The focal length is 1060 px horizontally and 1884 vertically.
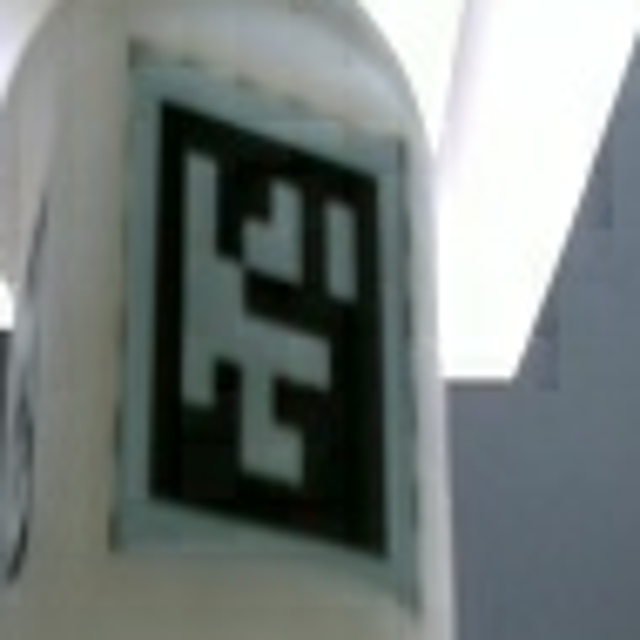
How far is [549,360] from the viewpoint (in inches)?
10.19

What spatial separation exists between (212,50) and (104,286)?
1.5cm

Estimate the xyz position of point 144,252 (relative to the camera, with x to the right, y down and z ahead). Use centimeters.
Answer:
(-1.4, -0.3, 8.7)

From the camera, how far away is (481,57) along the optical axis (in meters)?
0.177

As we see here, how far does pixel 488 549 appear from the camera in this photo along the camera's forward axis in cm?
29.4

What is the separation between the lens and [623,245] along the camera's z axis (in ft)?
0.795

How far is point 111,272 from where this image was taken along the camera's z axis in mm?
87

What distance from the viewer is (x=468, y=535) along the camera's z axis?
0.953 ft

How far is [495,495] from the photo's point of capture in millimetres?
283

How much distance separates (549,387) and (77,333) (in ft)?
0.632

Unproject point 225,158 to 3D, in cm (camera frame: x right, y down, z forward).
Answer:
(-0.8, -0.8, 9.1)

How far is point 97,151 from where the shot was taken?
0.091 m

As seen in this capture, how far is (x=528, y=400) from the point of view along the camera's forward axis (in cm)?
26.5

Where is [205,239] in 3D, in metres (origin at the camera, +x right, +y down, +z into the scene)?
(-0.010, -0.004, 0.088)

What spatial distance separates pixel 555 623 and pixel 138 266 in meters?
0.247

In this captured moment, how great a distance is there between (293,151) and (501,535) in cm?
20.8
